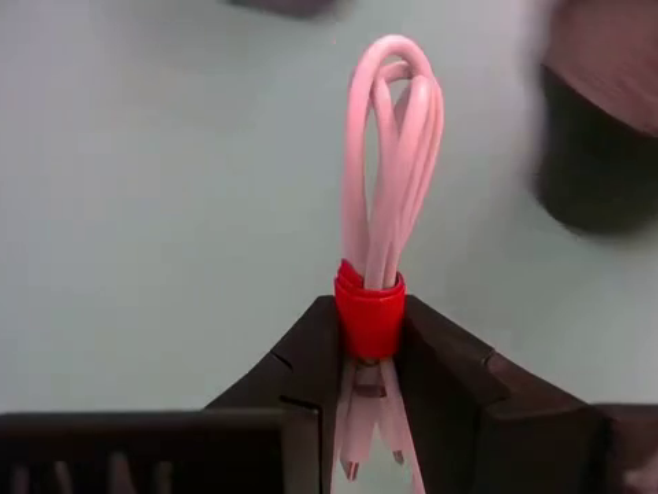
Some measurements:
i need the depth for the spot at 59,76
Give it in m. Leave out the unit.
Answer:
0.359
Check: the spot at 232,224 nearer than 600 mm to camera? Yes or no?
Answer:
Yes
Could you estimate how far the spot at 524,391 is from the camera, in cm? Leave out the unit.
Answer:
6.3
